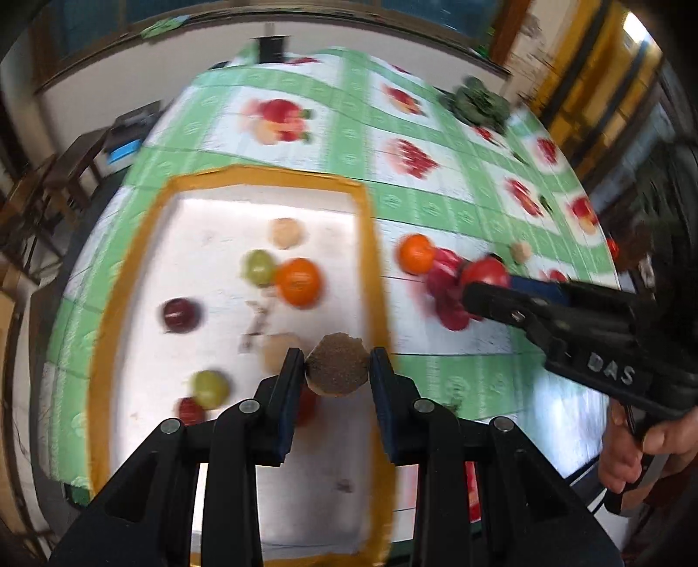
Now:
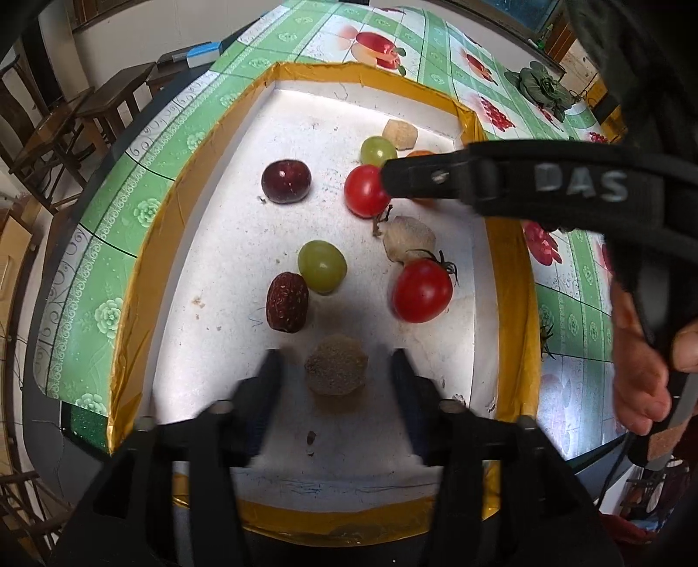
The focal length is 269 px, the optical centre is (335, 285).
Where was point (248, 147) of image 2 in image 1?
[154, 275]
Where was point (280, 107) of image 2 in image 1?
[182, 220]
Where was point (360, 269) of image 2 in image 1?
[242, 382]
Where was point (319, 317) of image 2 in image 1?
hidden
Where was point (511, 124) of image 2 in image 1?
[433, 165]
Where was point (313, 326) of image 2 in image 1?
hidden
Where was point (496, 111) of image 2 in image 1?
[417, 153]
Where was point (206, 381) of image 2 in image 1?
hidden
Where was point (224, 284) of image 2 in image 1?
[149, 402]
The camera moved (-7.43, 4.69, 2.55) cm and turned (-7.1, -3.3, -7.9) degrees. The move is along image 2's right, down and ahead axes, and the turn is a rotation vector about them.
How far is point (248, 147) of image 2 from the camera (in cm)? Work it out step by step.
Match in image 1: (154, 275)
Lens distortion: too large to triangulate
Depth ≈ 16.7 cm
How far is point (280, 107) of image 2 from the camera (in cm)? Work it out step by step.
Match in image 1: (182, 220)
Lens distortion: too large to triangulate
Depth ≈ 18.8 cm
